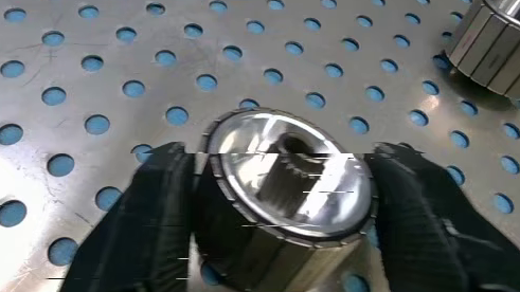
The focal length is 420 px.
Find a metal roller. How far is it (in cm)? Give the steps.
Location: (285, 205)
Edge pixels: (197, 191), (372, 218)
Span in the image = sqrt((372 - 197)**2 + (218 - 191)**2) = 177 px
Real span ~ 3.8 cm
Distance = focal length * real span / span in the image = 420 * 3.8 / 177 = 9.0 cm
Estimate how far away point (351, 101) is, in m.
0.137
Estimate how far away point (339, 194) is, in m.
0.088
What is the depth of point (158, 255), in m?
0.066
